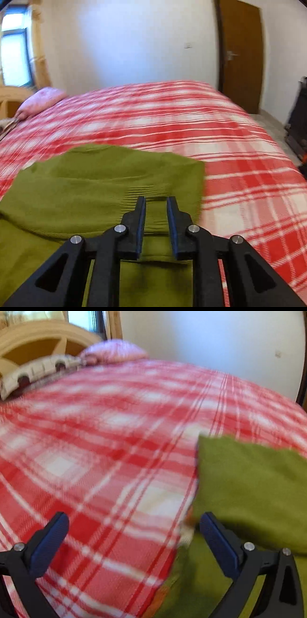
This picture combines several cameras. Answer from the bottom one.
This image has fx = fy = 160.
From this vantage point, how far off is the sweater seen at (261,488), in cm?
16.7 centimeters
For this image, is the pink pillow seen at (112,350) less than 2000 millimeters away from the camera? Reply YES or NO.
YES
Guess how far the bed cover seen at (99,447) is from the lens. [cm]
24.8 centimeters
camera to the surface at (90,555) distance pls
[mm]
120 millimeters
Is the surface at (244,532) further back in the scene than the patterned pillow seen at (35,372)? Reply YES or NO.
NO
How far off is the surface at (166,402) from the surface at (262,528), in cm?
36.4 centimeters
